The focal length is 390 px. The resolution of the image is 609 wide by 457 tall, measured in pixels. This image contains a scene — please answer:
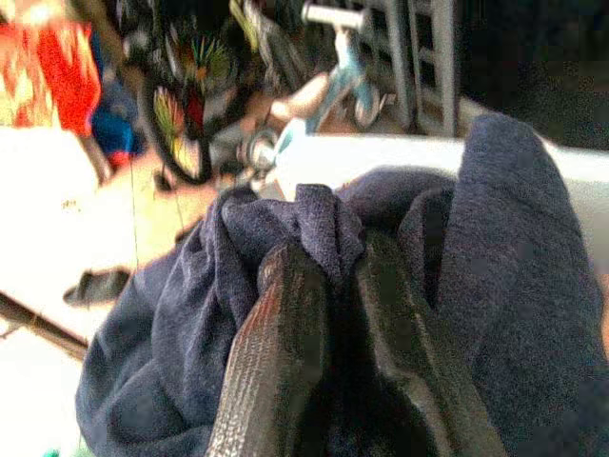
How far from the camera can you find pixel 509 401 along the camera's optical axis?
0.081 metres

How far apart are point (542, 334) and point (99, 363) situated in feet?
0.673

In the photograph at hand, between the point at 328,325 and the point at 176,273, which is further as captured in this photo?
the point at 176,273

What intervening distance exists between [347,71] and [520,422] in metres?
1.212

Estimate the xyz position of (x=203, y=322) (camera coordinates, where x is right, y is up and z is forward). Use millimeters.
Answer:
(-27, -26, 103)

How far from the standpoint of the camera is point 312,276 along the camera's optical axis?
73mm

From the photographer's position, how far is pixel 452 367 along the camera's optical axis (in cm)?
5.8

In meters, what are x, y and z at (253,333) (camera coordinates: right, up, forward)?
(-0.009, -0.018, 0.064)

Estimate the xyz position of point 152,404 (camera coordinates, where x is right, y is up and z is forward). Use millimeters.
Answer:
(-51, -60, 129)

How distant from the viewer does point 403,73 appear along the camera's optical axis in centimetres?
113.5

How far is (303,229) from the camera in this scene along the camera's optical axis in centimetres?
8.9

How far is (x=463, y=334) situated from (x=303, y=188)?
0.161 feet

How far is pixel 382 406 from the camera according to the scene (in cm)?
6.1

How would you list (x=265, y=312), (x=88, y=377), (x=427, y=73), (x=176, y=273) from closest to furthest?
(x=265, y=312) < (x=176, y=273) < (x=88, y=377) < (x=427, y=73)

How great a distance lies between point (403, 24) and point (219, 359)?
1.141 meters

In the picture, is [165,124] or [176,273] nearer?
[176,273]

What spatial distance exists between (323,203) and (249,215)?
0.026 meters

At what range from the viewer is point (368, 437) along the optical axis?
66mm

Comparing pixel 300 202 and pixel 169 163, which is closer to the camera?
pixel 300 202

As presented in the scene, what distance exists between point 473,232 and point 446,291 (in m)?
0.016

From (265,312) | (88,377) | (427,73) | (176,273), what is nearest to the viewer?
(265,312)

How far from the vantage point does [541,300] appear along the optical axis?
8.6cm

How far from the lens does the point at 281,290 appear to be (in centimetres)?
6.9
